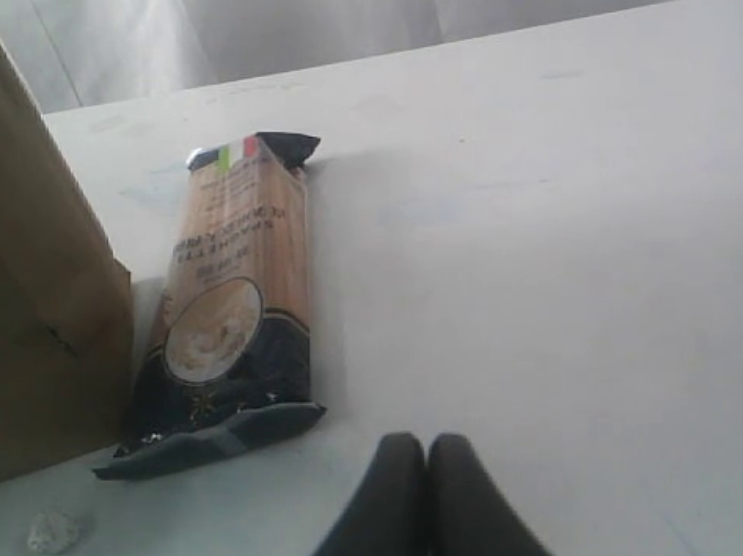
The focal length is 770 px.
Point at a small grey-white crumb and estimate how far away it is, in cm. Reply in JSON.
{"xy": [54, 533], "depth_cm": 32.8}
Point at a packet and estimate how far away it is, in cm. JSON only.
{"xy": [220, 391], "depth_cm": 33.6}
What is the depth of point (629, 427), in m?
0.31
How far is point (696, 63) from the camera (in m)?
0.55
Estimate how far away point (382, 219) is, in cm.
47.4
